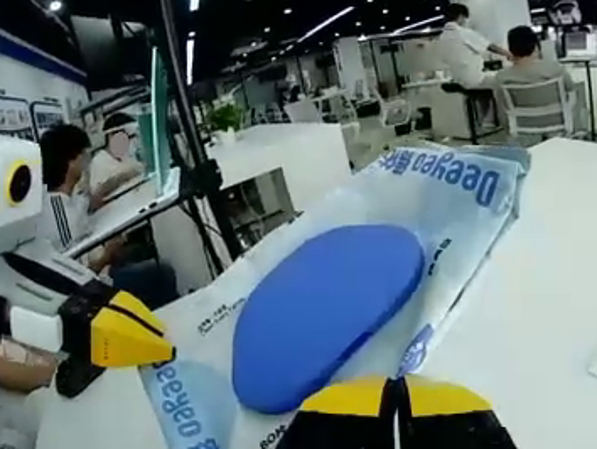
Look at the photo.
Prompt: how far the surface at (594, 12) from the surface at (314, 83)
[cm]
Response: 411.7 cm

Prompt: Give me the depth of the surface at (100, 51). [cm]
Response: 125.2 cm

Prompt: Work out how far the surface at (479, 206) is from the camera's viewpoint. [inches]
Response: 5.8 in

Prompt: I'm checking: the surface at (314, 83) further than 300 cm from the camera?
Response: yes

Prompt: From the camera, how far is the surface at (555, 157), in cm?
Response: 60.7 cm

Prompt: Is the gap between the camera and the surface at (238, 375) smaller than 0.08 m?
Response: no

